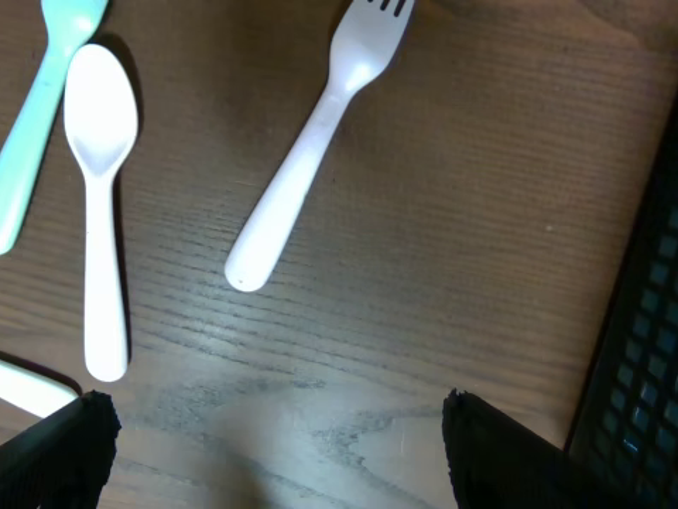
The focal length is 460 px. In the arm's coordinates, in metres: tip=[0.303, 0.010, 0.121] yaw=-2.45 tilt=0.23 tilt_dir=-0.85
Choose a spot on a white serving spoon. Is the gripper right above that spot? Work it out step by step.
White serving spoon: at (99, 101)
Where the gripper would land: (275, 264)
Offset right in the image: about -0.077 m
Offset up in the image: about 0.074 m
Image right, in the arm's axes = (cos(yaw), sin(yaw)) = (cos(-2.45), sin(-2.45)) = (-0.770, -0.638)
Image up, in the arm's axes = (-sin(yaw), cos(yaw)) = (0.638, -0.770)
Move = offset right * image right + offset up * image up = -0.077 * (-0.770, -0.638) + 0.074 * (0.638, -0.770) = (0.107, -0.008) m
Target = tip + move = (0.303, 0.010) + (0.107, -0.008) = (0.410, 0.002) m
Length of the move = sqrt(0.107^2 + (-0.008)^2) = 0.107 m
Lined up (within 0.02 m)? 0.107 >= 0.02, so no
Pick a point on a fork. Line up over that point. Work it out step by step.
Fork: at (373, 23)
Where the gripper would land: (275, 264)
Offset right in the image: about 0.039 m
Offset up in the image: about 0.105 m
Image right, in the arm's axes = (cos(yaw), sin(yaw)) = (cos(-2.45), sin(-2.45)) = (-0.770, -0.638)
Image up, in the arm's axes = (-sin(yaw), cos(yaw)) = (0.638, -0.770)
Move = offset right * image right + offset up * image up = 0.039 * (-0.770, -0.638) + 0.105 * (0.638, -0.770) = (0.037, -0.106) m
Target = tip + move = (0.303, 0.010) + (0.037, -0.106) = (0.340, -0.096) m
Length of the move = sqrt(0.037^2 + (-0.106)^2) = 0.112 m
Lined up to begin with (within 0.02 m)? 0.112 >= 0.02, so no
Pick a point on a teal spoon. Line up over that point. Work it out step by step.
Teal spoon: at (65, 28)
Where the gripper would land: (275, 264)
Offset right in the image: about -0.089 m
Offset up in the image: about 0.103 m
Image right, in the arm's axes = (cos(yaw), sin(yaw)) = (cos(-2.45), sin(-2.45)) = (-0.770, -0.638)
Image up, in the arm's axes = (-sin(yaw), cos(yaw)) = (0.638, -0.770)
Move = offset right * image right + offset up * image up = -0.089 * (-0.770, -0.638) + 0.103 * (0.638, -0.770) = (0.134, -0.023) m
Target = tip + move = (0.303, 0.010) + (0.134, -0.023) = (0.437, -0.013) m
Length of the move = sqrt(0.134^2 + (-0.023)^2) = 0.136 m
Lined up to begin with (within 0.02 m)? 0.136 >= 0.02, so no
